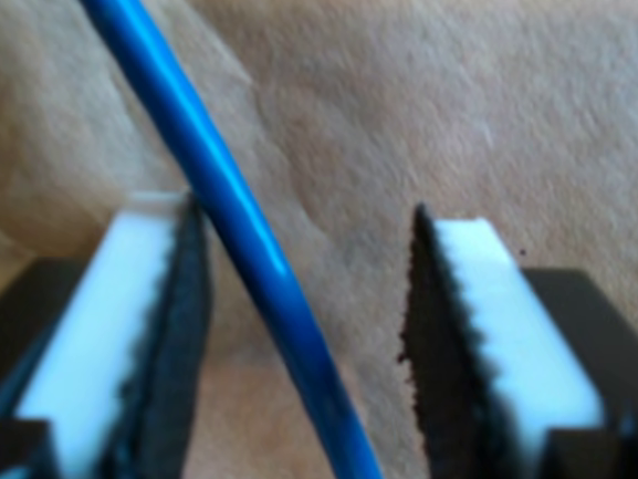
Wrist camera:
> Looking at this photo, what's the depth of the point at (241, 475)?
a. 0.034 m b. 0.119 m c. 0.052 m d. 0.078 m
b.
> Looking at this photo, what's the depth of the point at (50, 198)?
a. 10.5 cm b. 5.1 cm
a.
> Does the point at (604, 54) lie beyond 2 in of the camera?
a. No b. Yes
b.
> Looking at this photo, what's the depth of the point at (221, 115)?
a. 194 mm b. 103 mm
b.
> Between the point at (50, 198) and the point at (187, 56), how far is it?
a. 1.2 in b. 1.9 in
a.
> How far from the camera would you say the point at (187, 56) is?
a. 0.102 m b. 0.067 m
a.
